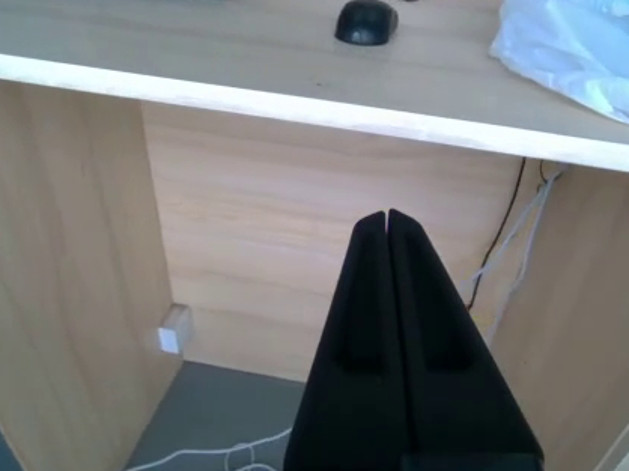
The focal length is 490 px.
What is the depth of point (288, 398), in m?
1.171
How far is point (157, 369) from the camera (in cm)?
111.0
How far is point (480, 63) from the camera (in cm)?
41.0
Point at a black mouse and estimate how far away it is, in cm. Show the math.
Location: (367, 21)
Endpoints: (337, 21), (396, 21)
Size in pixels = 396 - 337 = 59 px
Physical size ≈ 5.6 cm
Distance = focal length × physical size / size in pixels = 490 × 5.6 / 59 = 46.5 cm
